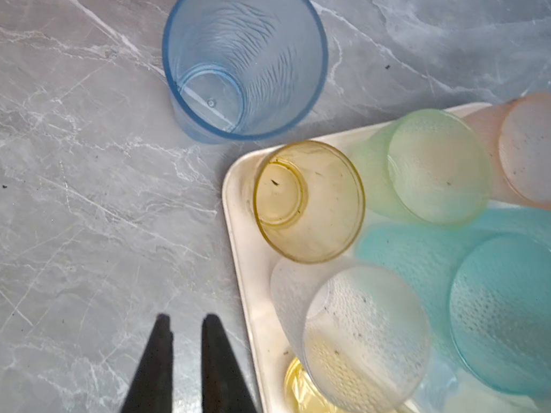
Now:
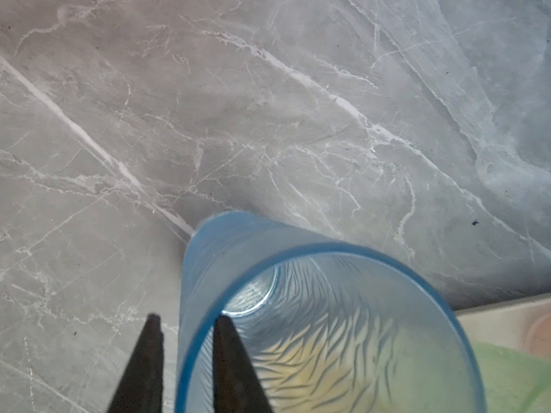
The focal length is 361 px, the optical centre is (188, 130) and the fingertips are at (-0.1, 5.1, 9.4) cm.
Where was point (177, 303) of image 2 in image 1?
[170, 133]
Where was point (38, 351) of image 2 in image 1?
[70, 170]
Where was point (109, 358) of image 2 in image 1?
[122, 173]
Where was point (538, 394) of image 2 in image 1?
[398, 126]
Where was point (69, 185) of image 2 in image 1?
[86, 53]
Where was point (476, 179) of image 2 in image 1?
[387, 36]
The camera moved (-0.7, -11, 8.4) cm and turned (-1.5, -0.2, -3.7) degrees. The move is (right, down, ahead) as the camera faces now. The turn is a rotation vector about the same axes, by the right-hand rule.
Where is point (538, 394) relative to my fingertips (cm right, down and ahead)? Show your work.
Same point in image 1: (398, 126)
Lens distortion: small
Corrected for the turn = (398, 126) rotated by (1.5, 0.2, 3.7) degrees = (400, 130)
Shift in y = 130 − 394 = -264 px
Pixels from centre = 130 − 130 = 0 px
Depth = (focal length × move down − pixels from centre × move ahead) / shift = (361 × (-11) − 0 × 8.4) / (-264) = (-3971 − 0) / (-264) = -3971 / (-264) = 15.0 cm
Right of the camera ≈ 14.6 cm
Down from the camera ≈ 10.2 cm
Offset = (right, down, depth) − fingertips = (14.6, 10.2, 15.0) − (-0.1, 5.1, 9.4) = (14.7, 5.1, 5.6) cm
Between the fingers? no
